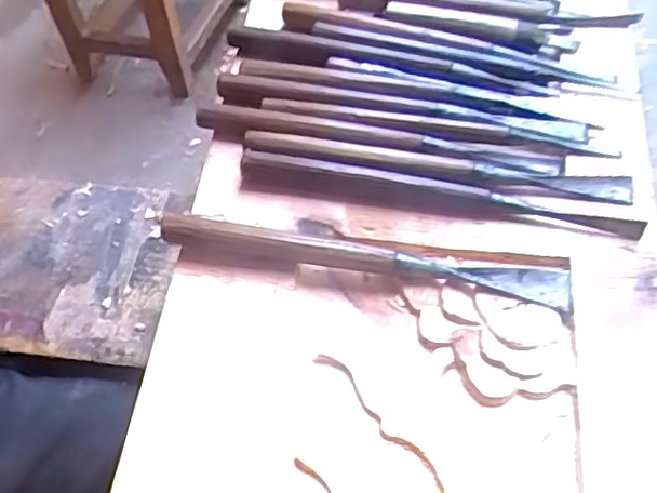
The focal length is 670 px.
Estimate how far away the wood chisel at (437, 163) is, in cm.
44.0
